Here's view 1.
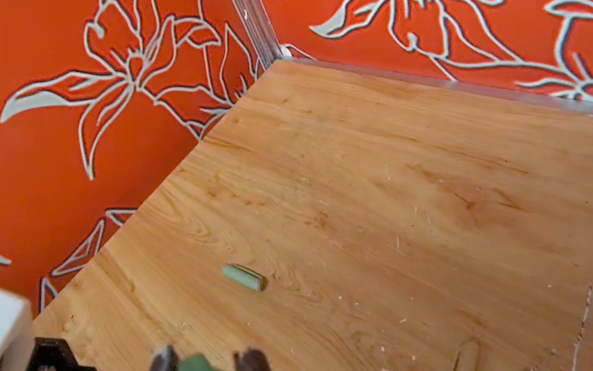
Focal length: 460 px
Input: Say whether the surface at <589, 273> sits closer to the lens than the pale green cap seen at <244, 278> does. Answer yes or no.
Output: yes
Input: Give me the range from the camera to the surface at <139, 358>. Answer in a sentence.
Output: In this image, the depth of the surface at <139, 358> is roughly 55.3 cm.
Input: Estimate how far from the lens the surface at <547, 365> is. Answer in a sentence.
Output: The distance from the camera to the surface at <547, 365> is 43.4 cm.
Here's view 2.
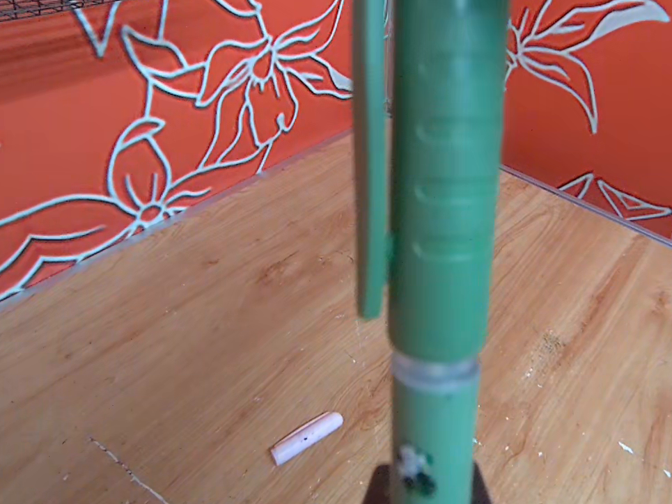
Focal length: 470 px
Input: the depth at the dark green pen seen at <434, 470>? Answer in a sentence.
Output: The range from the camera to the dark green pen seen at <434, 470> is 6.1 cm.
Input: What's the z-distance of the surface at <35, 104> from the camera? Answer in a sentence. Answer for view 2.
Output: From the look of it, the surface at <35, 104> is 49.6 cm from the camera.
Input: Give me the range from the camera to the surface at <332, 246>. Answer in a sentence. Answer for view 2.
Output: From the look of it, the surface at <332, 246> is 57.0 cm from the camera.
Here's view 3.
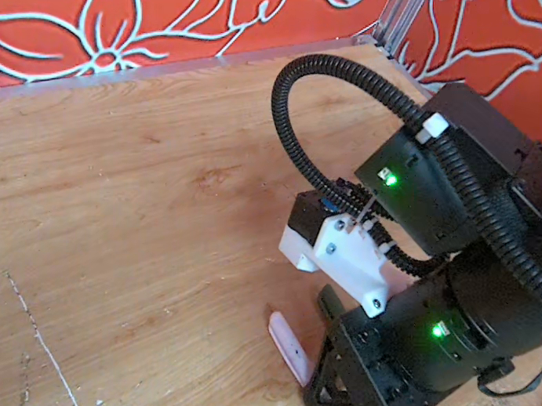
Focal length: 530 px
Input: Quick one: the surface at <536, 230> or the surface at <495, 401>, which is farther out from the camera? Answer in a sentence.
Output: Between the surface at <495, 401> and the surface at <536, 230>, the object deeper in the scene is the surface at <495, 401>.
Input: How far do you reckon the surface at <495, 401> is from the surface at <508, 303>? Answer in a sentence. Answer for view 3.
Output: The direct distance between the surface at <495, 401> and the surface at <508, 303> works out to 22.9 cm.
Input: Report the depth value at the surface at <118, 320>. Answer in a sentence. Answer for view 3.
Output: The surface at <118, 320> lies at roughly 39.6 cm from the camera.
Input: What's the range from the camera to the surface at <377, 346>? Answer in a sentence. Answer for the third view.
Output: The depth of the surface at <377, 346> is 32.8 cm.
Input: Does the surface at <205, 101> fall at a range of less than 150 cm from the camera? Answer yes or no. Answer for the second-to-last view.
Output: yes
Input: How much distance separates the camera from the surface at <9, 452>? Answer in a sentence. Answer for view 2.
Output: The surface at <9, 452> has a depth from the camera of 41.8 cm.
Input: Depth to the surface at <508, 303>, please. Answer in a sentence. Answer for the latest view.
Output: The distance between the lens and the surface at <508, 303> is 27.6 cm.
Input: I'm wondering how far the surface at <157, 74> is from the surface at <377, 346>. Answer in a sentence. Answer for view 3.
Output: The segment joining the surface at <377, 346> and the surface at <157, 74> has a length of 41.1 cm.
